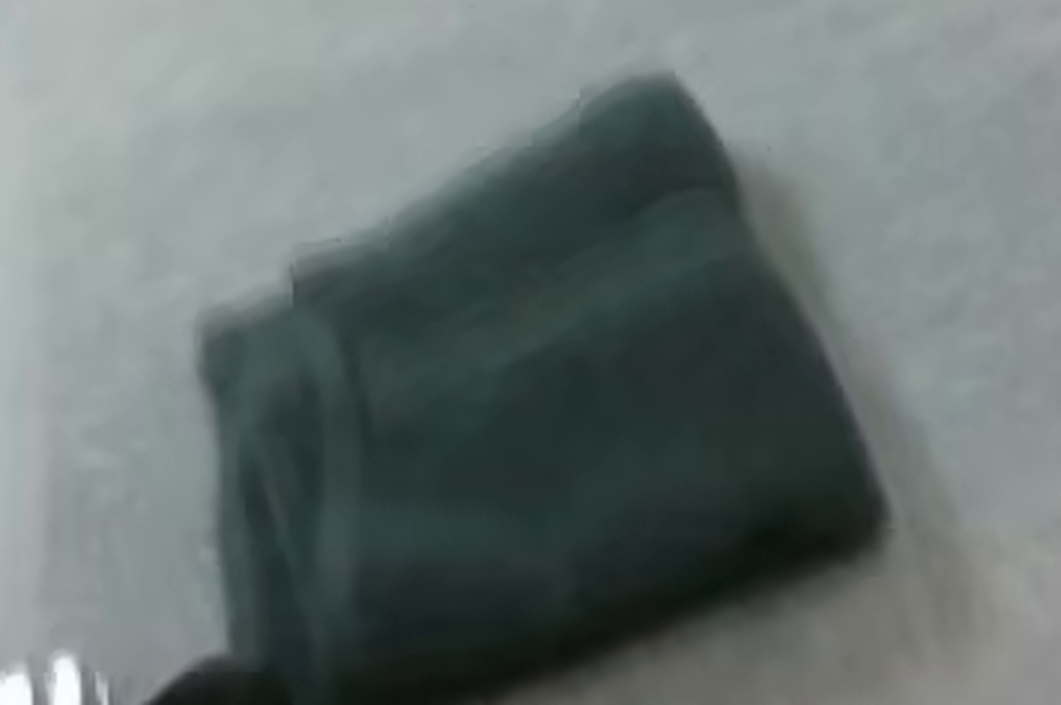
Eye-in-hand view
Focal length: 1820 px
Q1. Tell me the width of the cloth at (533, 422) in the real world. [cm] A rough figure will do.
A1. The real width of the cloth at (533, 422) is roughly 15 cm.

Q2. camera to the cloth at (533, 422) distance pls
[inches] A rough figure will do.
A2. Measured from the camera, the cloth at (533, 422) is 17 in away.

